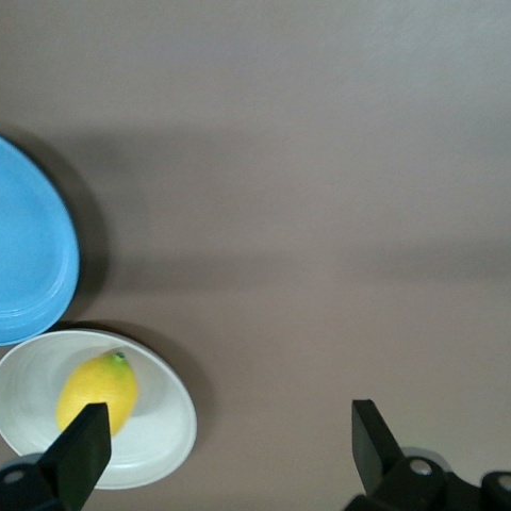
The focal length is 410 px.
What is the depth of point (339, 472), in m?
0.427
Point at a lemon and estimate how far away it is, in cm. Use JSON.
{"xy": [105, 378], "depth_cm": 34.0}
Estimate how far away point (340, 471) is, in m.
0.426
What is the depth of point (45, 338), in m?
0.344
